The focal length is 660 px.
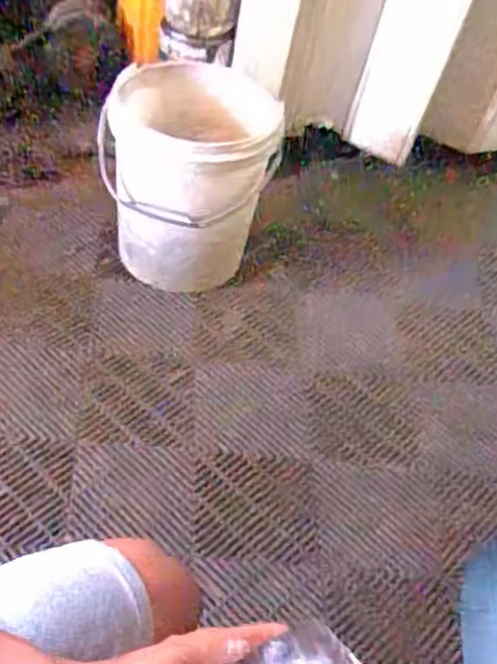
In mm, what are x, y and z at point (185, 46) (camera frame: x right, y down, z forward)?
(-144, -557, 1539)

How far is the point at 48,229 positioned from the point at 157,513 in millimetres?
724

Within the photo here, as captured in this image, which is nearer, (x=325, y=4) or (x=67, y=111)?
(x=325, y=4)

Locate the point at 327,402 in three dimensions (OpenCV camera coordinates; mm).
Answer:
(136, 138, 1205)

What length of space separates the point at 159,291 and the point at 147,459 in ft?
1.28

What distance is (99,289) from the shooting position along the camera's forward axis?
136.6 centimetres

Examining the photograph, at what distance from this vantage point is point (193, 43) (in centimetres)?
153.3

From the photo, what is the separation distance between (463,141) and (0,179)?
106.5 cm

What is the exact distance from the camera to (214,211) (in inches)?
48.41

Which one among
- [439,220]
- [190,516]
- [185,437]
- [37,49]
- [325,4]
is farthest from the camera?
[37,49]

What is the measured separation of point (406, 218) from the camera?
131.4 cm

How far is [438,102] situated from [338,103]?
0.708 feet

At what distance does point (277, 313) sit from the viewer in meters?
1.33

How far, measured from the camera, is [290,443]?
1.15m

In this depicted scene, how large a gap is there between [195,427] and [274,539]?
0.24 m

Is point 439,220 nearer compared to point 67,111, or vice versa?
point 439,220

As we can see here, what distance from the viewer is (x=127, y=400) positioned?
1.17m

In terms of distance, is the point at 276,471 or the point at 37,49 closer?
the point at 276,471

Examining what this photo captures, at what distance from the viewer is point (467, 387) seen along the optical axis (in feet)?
3.98

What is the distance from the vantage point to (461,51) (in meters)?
1.59

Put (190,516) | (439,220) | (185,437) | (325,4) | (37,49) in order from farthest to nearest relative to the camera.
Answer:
(37,49) > (325,4) > (439,220) > (185,437) > (190,516)

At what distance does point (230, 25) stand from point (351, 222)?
1.717ft

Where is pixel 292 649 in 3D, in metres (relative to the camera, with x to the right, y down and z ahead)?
(0.028, 0.190, 0.369)
